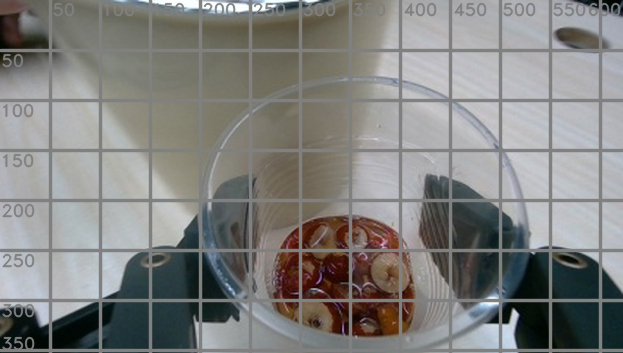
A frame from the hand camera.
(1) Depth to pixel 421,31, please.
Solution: 13 inches
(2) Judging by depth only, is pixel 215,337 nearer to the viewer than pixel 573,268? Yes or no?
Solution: no
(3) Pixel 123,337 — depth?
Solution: 2 inches
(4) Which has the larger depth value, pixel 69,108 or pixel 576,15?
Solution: pixel 576,15
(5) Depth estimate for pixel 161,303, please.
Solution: 2 inches
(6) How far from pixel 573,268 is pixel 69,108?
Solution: 12 inches
